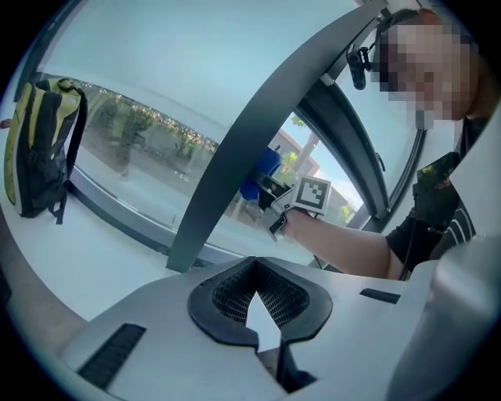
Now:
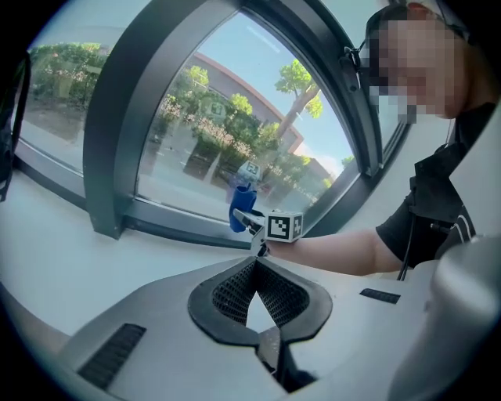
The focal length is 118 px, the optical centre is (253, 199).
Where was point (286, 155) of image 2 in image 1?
hidden
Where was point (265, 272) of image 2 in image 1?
on the gripper
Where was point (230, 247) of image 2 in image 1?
hidden
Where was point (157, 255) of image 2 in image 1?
hidden
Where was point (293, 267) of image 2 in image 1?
on the gripper
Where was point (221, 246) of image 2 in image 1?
hidden
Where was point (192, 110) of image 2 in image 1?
hidden
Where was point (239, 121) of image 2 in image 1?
hidden
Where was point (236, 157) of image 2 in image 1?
hidden
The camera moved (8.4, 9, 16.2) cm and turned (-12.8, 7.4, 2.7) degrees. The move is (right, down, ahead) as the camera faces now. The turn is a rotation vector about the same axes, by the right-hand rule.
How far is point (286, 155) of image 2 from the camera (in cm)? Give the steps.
Same point in image 1: hidden, so can't triangulate
Depth ≈ 40.8 cm
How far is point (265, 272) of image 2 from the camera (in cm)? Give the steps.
Same point in image 1: it moves with the camera, so can't triangulate
Depth ≈ 8.8 cm
